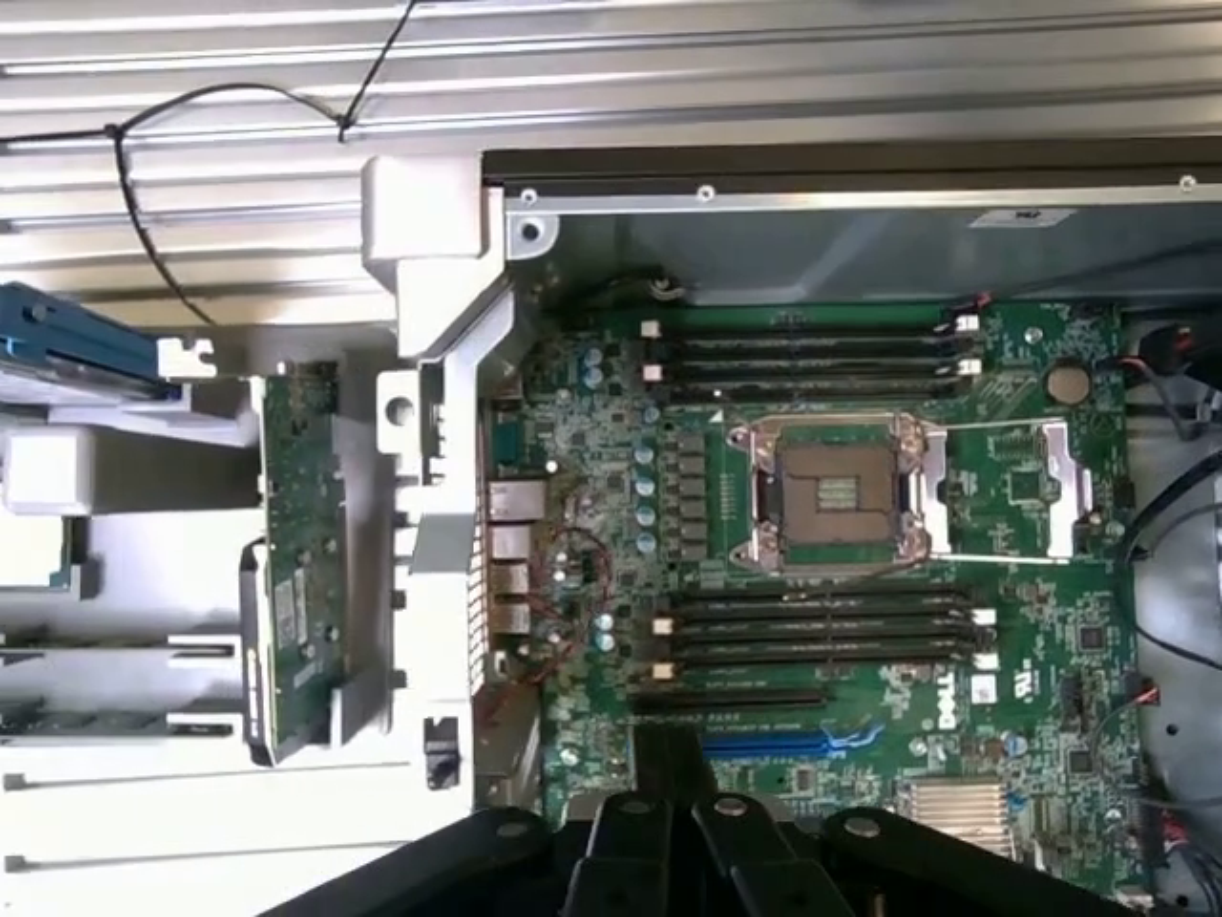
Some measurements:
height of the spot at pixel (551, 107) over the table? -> approx. 0 millimeters
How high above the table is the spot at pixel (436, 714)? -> approx. 168 millimeters
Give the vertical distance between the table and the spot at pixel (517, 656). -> approx. 20 millimeters
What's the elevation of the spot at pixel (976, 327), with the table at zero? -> approx. 32 millimeters
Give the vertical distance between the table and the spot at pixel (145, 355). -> approx. 67 millimeters
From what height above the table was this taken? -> approx. 375 millimeters
